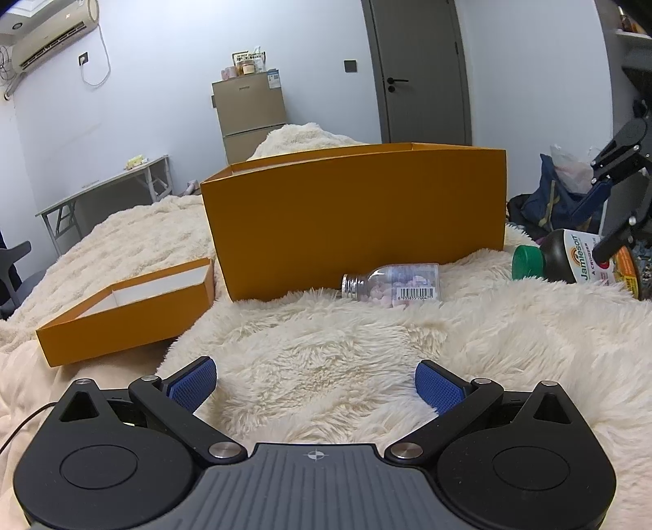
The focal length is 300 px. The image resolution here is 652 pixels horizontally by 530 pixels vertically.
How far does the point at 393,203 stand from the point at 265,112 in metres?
1.39

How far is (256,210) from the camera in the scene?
0.24 meters

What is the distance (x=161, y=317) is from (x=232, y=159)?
1.40 meters

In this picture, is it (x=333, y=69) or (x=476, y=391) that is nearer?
(x=476, y=391)

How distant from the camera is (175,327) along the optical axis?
269mm

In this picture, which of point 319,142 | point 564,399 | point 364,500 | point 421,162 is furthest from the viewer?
point 319,142

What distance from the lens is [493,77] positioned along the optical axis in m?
1.32

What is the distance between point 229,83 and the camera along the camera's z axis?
1222 mm

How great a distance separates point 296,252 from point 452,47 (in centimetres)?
223.9

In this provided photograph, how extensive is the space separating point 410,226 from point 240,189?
15.1 centimetres

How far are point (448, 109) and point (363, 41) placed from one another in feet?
2.39

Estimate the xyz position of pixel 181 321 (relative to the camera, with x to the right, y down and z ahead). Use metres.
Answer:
(-0.124, 0.029, 0.269)

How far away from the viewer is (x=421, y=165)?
0.24 m

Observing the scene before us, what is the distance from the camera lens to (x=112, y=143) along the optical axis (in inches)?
57.56

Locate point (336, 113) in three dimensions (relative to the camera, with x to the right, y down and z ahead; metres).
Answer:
(0.143, -1.093, 1.660)

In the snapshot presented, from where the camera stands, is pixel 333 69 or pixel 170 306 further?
pixel 333 69

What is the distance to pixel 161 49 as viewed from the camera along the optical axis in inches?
49.29

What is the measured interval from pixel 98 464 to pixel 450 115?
228.0 cm

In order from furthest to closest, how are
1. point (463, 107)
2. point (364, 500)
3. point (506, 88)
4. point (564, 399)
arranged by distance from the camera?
point (463, 107), point (506, 88), point (564, 399), point (364, 500)

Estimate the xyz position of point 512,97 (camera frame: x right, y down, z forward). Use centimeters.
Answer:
(118.0, -114.8, 125.4)

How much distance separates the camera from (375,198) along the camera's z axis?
24.5cm

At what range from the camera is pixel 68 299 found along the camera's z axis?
0.49m

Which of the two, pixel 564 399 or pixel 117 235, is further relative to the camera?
pixel 117 235
